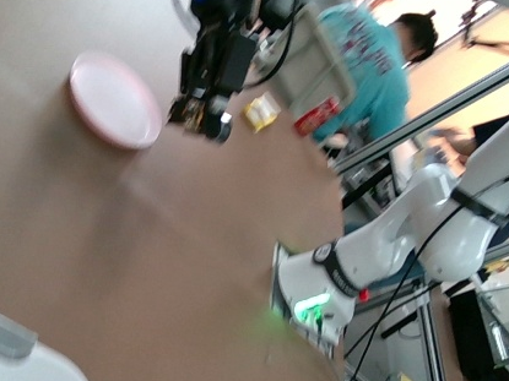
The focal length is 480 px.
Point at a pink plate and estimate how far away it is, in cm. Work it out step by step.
Pixel: (114, 102)
Edge pixels: (76, 60), (152, 143)
Size in the image = sqrt((152 - 76)**2 + (143 - 60)**2) = 113 px
Real size ~ 19.2 cm
Distance = focal length * real size / size in the image = 480 * 19.2 / 113 = 81.6 cm
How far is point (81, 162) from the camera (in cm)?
74.8
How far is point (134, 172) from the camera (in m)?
0.836
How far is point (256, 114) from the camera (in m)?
1.337
